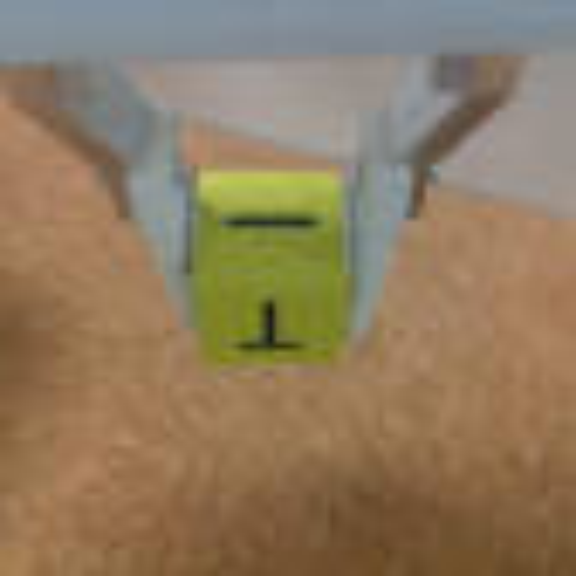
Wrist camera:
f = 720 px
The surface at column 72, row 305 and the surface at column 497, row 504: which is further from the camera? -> the surface at column 72, row 305
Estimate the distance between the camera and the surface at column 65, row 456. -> 0.272 meters
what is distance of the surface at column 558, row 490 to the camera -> 0.273 meters
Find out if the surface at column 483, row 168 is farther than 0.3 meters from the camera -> yep
